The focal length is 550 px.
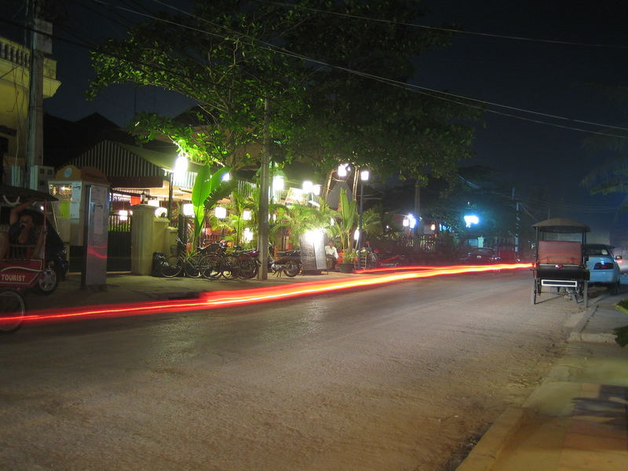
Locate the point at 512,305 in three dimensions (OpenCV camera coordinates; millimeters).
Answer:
(5679, 2005, 15719)

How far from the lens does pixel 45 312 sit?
1175cm

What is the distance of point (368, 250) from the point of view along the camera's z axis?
105ft

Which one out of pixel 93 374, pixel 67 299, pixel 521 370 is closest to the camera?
pixel 93 374

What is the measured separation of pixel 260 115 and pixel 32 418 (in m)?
17.4

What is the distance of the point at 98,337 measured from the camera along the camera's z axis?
9031 mm

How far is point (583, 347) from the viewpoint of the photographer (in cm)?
957

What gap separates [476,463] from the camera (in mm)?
4184

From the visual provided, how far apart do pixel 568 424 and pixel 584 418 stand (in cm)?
26

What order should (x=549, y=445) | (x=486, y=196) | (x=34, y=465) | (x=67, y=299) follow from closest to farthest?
(x=34, y=465) < (x=549, y=445) < (x=67, y=299) < (x=486, y=196)

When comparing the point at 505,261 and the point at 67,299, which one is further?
the point at 505,261

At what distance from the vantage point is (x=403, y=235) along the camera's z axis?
44.2 metres

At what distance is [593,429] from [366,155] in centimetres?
2028

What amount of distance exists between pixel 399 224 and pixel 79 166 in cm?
3164

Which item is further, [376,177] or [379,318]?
[376,177]

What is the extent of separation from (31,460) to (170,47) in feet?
59.1

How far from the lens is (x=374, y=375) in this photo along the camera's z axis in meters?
7.02

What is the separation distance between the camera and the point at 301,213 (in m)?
25.0

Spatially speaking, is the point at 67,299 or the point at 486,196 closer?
the point at 67,299

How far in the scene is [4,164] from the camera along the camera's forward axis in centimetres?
1791

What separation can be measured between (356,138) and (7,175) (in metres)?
13.0

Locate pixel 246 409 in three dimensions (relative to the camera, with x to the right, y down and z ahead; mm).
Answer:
(-669, 1713, 5426)

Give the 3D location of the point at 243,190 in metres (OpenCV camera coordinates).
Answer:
(-3.22, -2.07, 25.23)
